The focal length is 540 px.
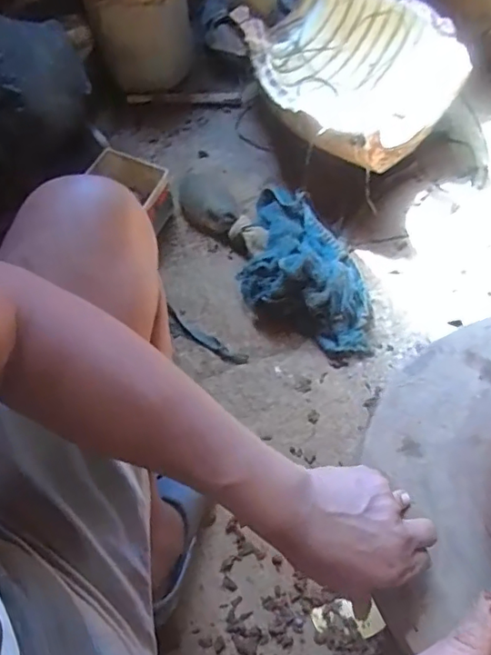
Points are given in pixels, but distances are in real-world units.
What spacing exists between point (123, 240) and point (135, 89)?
0.676 meters

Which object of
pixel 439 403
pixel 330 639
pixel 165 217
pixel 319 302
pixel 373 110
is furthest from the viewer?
pixel 373 110

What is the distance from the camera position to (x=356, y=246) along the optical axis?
35.70 inches

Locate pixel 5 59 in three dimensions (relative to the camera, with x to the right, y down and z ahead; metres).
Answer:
(-0.329, -0.365, 0.754)

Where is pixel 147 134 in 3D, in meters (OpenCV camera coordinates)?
(-0.182, -0.355, 1.017)

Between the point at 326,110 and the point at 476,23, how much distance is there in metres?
0.309

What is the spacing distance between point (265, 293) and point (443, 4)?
2.189 ft

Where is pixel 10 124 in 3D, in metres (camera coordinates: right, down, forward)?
(-0.341, -0.292, 0.794)

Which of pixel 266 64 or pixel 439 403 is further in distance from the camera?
pixel 266 64

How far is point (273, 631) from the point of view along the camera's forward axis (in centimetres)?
66.6

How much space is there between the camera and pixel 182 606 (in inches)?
26.73

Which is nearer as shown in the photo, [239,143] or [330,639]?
[330,639]

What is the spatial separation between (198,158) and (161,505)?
64.3 centimetres

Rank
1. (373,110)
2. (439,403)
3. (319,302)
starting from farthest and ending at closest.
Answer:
(373,110), (319,302), (439,403)

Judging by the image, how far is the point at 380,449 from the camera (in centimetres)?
50.8

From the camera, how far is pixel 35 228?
443mm

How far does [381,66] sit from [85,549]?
942 mm

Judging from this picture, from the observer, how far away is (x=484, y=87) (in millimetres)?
1042

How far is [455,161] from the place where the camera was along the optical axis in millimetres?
974

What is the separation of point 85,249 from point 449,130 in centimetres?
79.2

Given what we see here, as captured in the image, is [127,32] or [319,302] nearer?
[319,302]

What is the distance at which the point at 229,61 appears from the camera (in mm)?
1043

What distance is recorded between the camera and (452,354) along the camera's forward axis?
557mm
